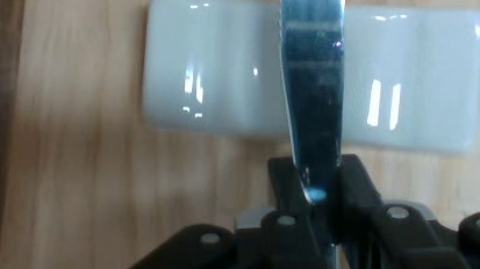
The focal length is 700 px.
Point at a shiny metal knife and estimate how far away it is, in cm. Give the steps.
Position in the image: (313, 31)
Edge pixels: (281, 19), (343, 19)
Span in pixels = 343 - 281 = 62 px
Physical span ~ 1.5 cm
Distance = focal length * physical span / span in pixels = 700 * 1.5 / 62 = 16.9 cm
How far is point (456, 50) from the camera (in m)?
0.21
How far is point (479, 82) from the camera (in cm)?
20.5
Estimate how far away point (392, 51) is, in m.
0.21
